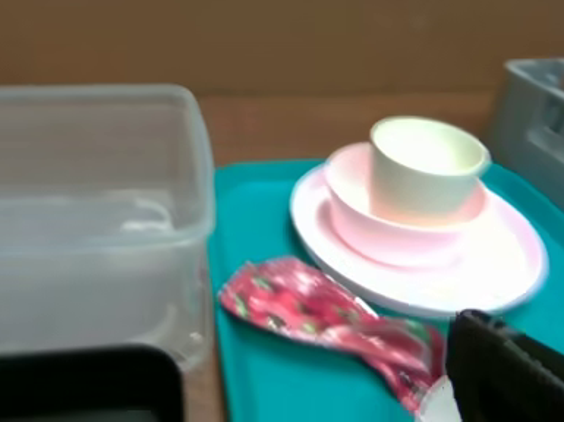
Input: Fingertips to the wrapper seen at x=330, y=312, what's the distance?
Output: It's 21.6 centimeters.
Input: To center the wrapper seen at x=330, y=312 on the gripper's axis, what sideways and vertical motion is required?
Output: Move the gripper 6.7 centimeters to the right and 14.0 centimeters down.
